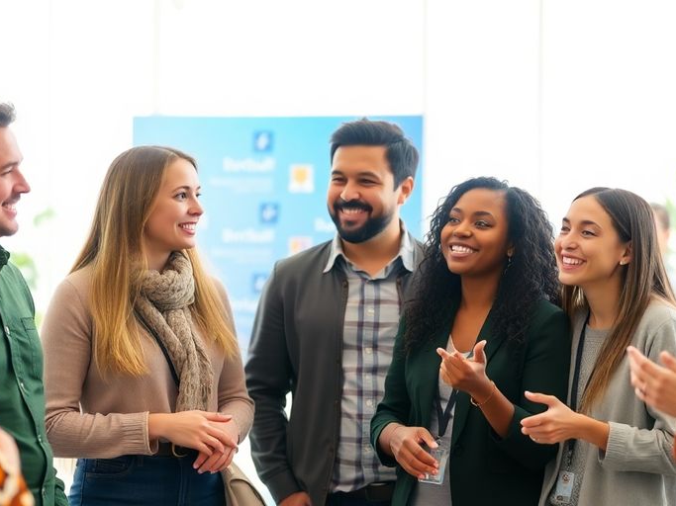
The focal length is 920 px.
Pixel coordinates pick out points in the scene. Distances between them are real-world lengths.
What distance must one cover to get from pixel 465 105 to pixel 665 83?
4.79 feet

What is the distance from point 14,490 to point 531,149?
5.49 meters

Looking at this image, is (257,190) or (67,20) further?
(67,20)

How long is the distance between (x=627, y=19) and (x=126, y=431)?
17.4ft

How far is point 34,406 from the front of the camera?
2135 millimetres

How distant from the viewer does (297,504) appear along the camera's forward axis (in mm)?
2925

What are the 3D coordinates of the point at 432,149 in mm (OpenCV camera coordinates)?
(668, -734, 6510)

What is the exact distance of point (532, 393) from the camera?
2.34m

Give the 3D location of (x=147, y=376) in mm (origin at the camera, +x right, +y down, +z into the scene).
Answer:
(-523, 340, 2552)

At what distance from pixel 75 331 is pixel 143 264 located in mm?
270

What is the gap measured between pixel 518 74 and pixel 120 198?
4358 millimetres

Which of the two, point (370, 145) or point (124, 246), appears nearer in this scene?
point (124, 246)

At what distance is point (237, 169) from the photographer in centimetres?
603

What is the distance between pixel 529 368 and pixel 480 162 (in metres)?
4.01

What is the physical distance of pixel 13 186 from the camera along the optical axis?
88.9 inches

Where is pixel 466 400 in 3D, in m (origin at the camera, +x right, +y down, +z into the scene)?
(0.36, 0.41, 2.55)

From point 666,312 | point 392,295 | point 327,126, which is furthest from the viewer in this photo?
point 327,126

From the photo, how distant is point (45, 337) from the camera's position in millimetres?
2542

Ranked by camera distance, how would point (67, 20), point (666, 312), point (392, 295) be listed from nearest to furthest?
point (666, 312)
point (392, 295)
point (67, 20)

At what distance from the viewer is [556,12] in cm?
654

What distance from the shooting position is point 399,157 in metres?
3.19

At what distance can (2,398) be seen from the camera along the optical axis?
203 cm

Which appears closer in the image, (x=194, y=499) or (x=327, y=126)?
(x=194, y=499)
